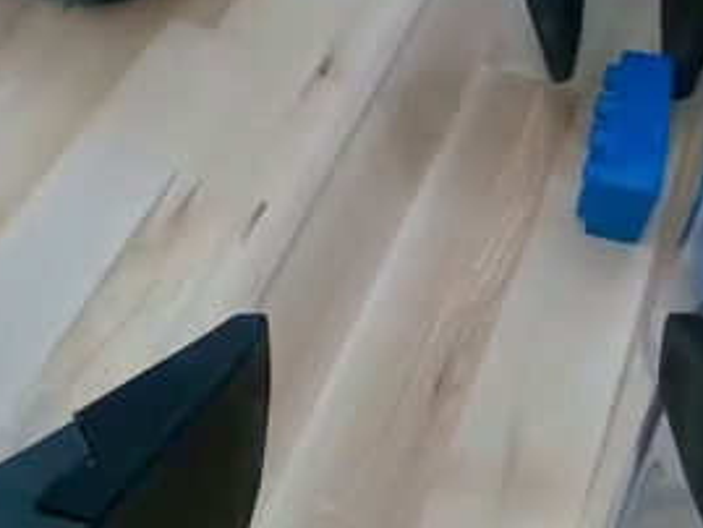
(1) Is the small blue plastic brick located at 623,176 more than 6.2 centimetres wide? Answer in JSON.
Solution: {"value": false}
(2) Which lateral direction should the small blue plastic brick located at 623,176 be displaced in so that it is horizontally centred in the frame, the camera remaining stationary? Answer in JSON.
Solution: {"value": "left"}
